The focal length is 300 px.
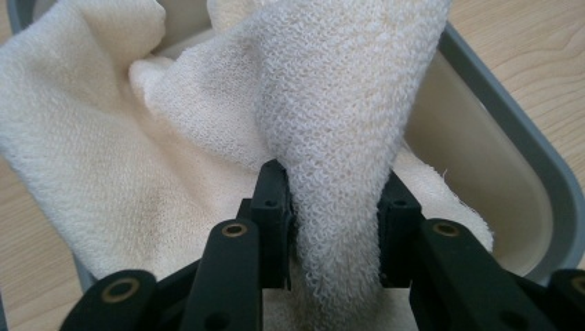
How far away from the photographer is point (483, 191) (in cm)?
15.5

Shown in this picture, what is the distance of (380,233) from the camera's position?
81 millimetres

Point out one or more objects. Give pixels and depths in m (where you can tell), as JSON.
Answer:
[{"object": "cream terry towel", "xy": [207, 124]}, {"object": "grey tub", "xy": [524, 171], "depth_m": 0.134}]

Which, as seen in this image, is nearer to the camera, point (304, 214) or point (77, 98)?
point (304, 214)

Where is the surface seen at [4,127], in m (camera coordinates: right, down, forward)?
(-0.102, -0.014, 0.105)

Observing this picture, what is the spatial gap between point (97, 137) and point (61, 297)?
0.148 metres

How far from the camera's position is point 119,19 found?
182 millimetres

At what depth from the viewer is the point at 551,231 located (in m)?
0.123

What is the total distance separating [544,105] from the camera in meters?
0.227

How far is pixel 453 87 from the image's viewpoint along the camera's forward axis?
153mm

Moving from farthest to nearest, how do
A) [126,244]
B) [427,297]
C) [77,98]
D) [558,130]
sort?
[558,130] → [77,98] → [126,244] → [427,297]

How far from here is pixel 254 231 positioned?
71 millimetres

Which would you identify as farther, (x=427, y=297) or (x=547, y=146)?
(x=547, y=146)

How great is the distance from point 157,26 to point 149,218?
0.169 m

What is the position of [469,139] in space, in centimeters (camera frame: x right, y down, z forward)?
(9.3, -1.4, 15.6)

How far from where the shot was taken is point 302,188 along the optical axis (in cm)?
8.6

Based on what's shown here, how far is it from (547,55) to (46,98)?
1.085 ft
